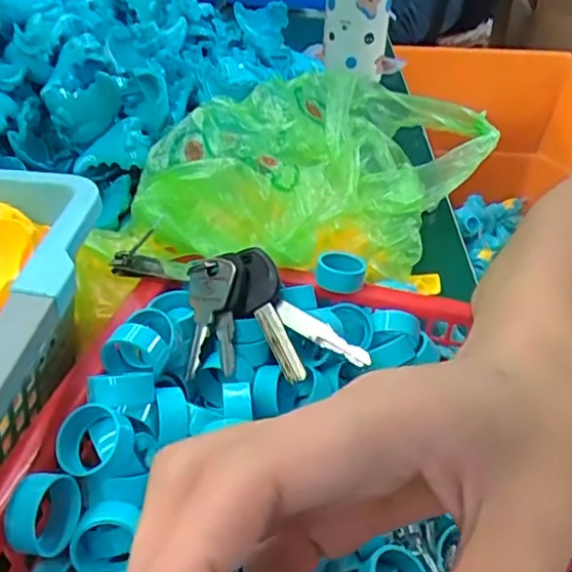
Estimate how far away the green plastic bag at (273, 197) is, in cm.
40.2
